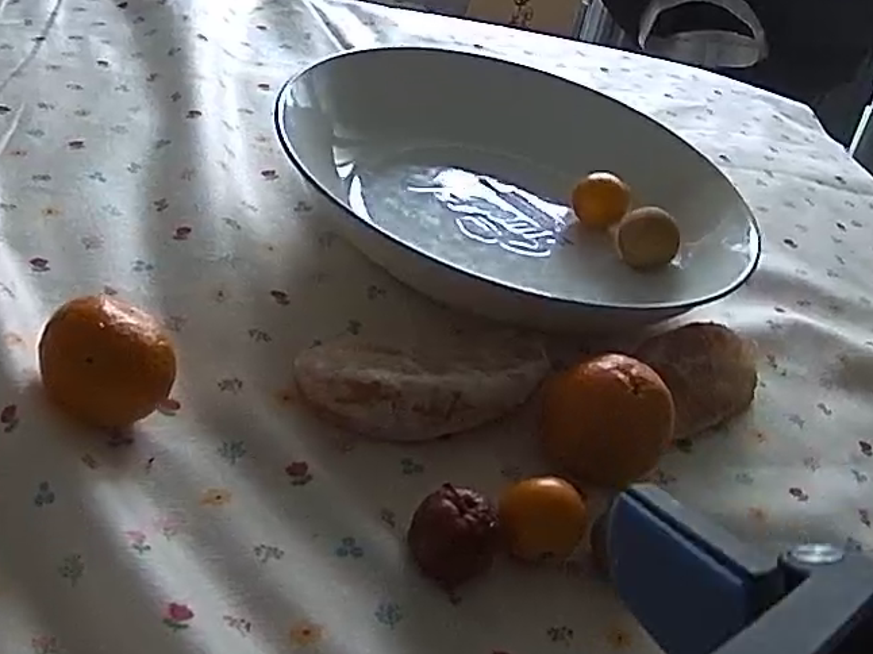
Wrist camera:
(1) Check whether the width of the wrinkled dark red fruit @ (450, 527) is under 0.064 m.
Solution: yes
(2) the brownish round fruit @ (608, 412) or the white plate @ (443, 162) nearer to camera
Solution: brownish round fruit
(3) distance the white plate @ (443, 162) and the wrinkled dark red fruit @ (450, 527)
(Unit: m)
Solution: 0.224
